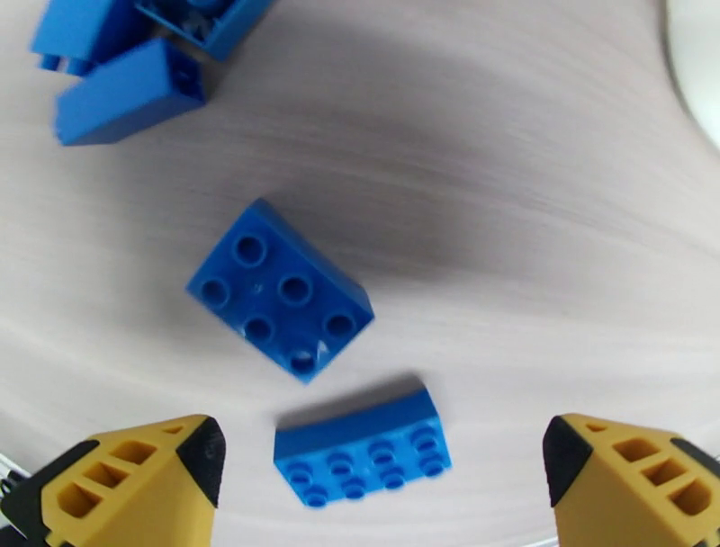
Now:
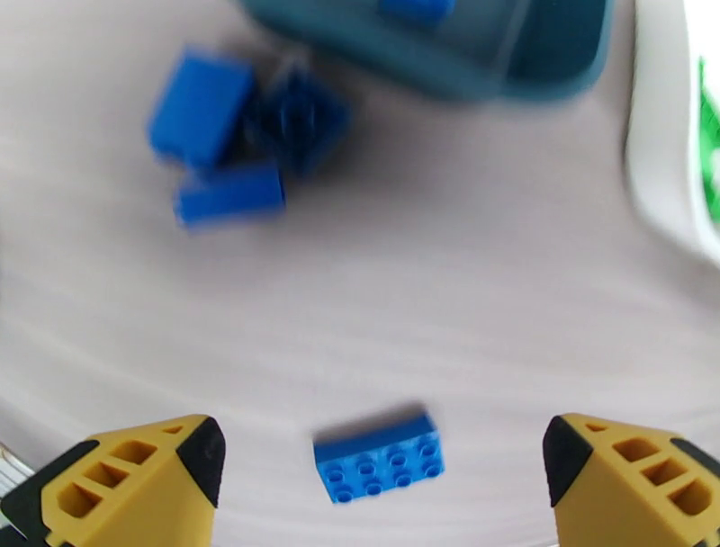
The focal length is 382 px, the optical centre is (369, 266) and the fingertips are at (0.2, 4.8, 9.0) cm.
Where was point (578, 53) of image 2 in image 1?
out of view
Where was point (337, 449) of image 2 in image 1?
[305, 439]
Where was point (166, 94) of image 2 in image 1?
[52, 2]
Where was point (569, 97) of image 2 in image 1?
out of view
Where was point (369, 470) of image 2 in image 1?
[345, 470]
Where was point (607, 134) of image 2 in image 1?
[643, 23]
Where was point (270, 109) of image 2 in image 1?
out of view
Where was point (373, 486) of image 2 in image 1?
[353, 488]
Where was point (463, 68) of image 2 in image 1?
out of view
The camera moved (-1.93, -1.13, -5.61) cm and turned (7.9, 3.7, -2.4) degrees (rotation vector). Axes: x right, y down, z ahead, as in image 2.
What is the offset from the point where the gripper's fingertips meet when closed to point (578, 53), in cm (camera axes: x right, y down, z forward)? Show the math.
Match in image 1: out of view, so can't triangulate
Estimated depth ≈ 11.7 cm
Right of the camera ≈ 8.5 cm
Down from the camera ≈ -8.7 cm
From the fingertips = (right, down, depth) − fingertips = (8.5, -8.7, 11.7) − (0.2, 4.8, 9.0) = (8.3, -13.5, 2.7) cm
Between the fingers? no
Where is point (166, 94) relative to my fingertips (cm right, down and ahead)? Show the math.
Match in image 1: (52, 2)
Lens distortion: too large to triangulate
Estimated depth ≈ 11.3 cm
Right of the camera ≈ -7.5 cm
Down from the camera ≈ -6.3 cm
From the fingertips = (right, down, depth) − fingertips = (-7.5, -6.3, 11.3) − (0.2, 4.8, 9.0) = (-7.7, -11.1, 2.3) cm
Between the fingers? no
